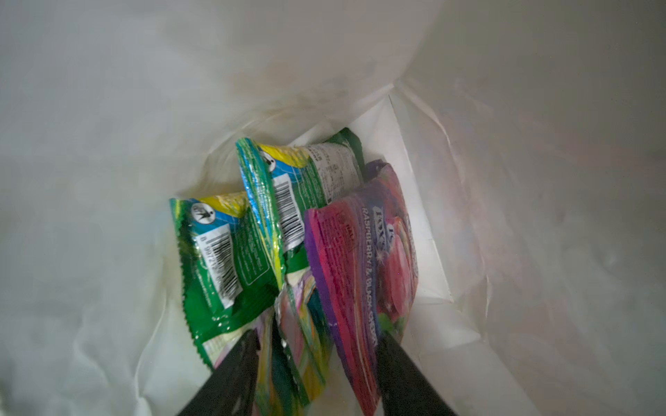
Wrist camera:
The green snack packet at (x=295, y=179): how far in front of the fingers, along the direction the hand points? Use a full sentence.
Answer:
Only counting the approach direction, the green snack packet at (x=295, y=179) is forward of the fingertip plane by 7.2 centimeters.
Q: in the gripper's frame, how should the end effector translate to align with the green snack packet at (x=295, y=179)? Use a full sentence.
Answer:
The gripper is lined up with the green snack packet at (x=295, y=179) once it moves 1.7 centimeters left and 3.9 centimeters up.
